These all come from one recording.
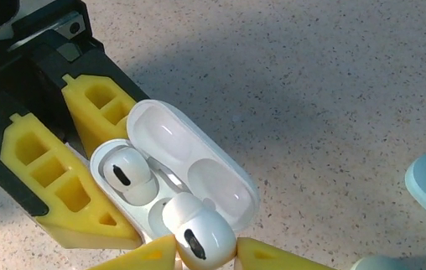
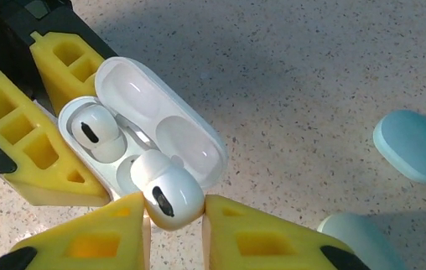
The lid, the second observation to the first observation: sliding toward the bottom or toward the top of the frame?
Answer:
Toward the bottom
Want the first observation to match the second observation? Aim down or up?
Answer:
Down
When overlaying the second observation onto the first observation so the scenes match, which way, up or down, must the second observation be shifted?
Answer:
Down
